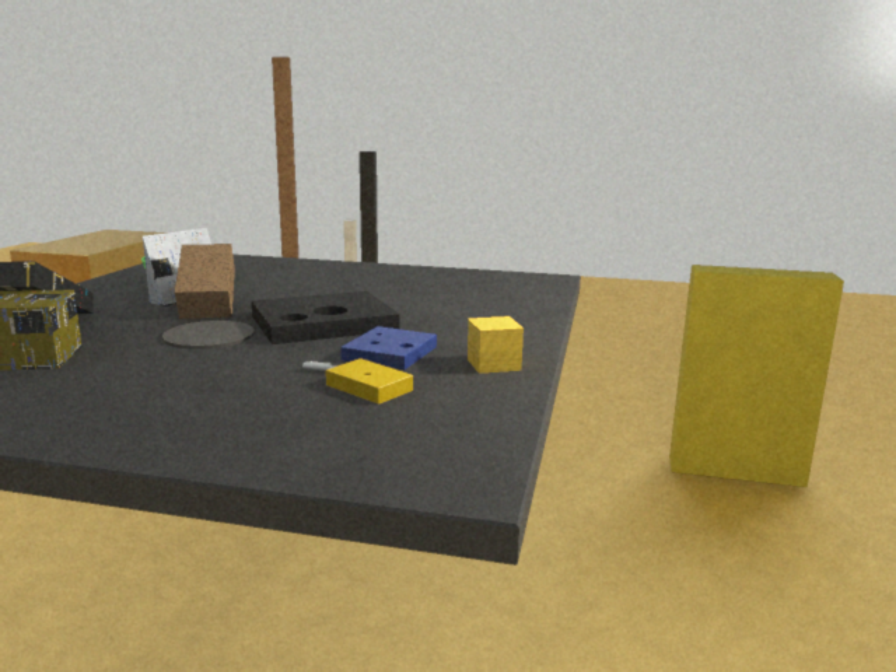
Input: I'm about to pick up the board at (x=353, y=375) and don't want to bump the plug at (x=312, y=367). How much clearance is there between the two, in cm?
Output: 1.2
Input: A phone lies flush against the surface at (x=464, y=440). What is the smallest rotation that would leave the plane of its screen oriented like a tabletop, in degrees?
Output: 0
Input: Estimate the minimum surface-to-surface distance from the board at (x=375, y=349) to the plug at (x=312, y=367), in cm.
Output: 3.3
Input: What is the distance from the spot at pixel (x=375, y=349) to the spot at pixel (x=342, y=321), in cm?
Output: 10.0
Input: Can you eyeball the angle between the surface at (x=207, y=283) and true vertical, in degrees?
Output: 63
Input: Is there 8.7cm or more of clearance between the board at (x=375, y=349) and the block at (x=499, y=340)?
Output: no
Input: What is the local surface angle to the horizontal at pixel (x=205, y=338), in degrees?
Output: 0
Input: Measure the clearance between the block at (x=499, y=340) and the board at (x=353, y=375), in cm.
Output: 8.0
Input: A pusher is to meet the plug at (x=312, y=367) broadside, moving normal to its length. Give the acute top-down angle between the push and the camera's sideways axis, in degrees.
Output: 75
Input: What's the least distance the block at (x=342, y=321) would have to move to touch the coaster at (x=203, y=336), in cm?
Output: 1.0
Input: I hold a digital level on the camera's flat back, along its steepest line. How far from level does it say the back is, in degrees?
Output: 73
